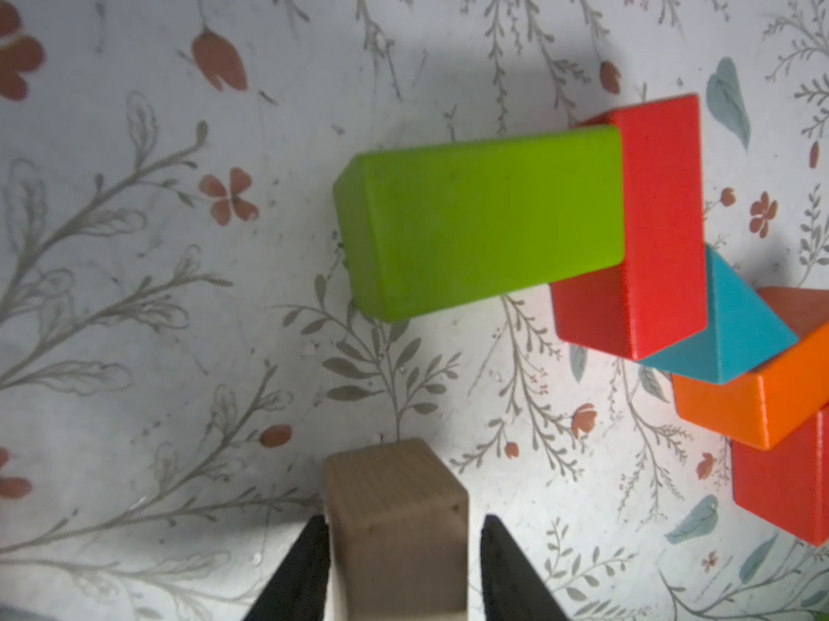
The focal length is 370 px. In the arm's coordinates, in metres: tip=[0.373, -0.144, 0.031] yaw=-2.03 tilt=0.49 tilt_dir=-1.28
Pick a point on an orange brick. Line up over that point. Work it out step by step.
Orange brick: pixel (760, 407)
Spot straight below the gripper: (402, 533)
Error right in the picture ≈ 0.116 m
Error up in the picture ≈ 0.023 m
Picture right, in the arm's axes = (cos(yaw), sin(yaw)) = (cos(-2.03), sin(-2.03)) = (-0.443, -0.896)
Picture up, in the arm's axes = (-sin(yaw), cos(yaw)) = (0.896, -0.443)
Move = error right × picture right + error up × picture up = 0.116 × (-0.443, -0.896) + 0.023 × (0.896, -0.443) = (-0.031, -0.114) m
New position = tip + move = (0.373, -0.144) + (-0.031, -0.114) = (0.342, -0.258) m
Length of the move = √((-0.031)² + (-0.114)²) = 0.118 m
Already lined up (within 0.02 m)? 0.118 ≥ 0.02, so no
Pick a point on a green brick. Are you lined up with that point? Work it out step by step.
Green brick: pixel (469, 221)
Spot straight below the gripper: (402, 533)
Error right in the picture ≈ 0.008 m
Error up in the picture ≈ 0.072 m
Picture right, in the arm's axes = (cos(yaw), sin(yaw)) = (cos(-2.03), sin(-2.03)) = (-0.443, -0.896)
Picture up, in the arm's axes = (-sin(yaw), cos(yaw)) = (0.896, -0.443)
Move = error right × picture right + error up × picture up = 0.008 × (-0.443, -0.896) + 0.072 × (0.896, -0.443) = (0.061, -0.039) m
New position = tip + move = (0.373, -0.144) + (0.061, -0.039) = (0.434, -0.183) m
Length of the move = √(0.061² + (-0.039)²) = 0.072 m
Lined up (within 0.02 m)? 0.072 ≥ 0.02, so no
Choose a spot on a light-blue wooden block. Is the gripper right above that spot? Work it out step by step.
Light-blue wooden block: pixel (745, 336)
Spot straight below the gripper: (402, 533)
Error right in the picture ≈ 0.102 m
Error up in the picture ≈ 0.045 m
Picture right, in the arm's axes = (cos(yaw), sin(yaw)) = (cos(-2.03), sin(-2.03)) = (-0.443, -0.896)
Picture up, in the arm's axes = (-sin(yaw), cos(yaw)) = (0.896, -0.443)
Move = error right × picture right + error up × picture up = 0.102 × (-0.443, -0.896) + 0.045 × (0.896, -0.443) = (-0.005, -0.111) m
New position = tip + move = (0.373, -0.144) + (-0.005, -0.111) = (0.368, -0.255) m
Length of the move = √((-0.005)² + (-0.111)²) = 0.111 m
Lined up (within 0.02 m)? 0.111 ≥ 0.02, so no
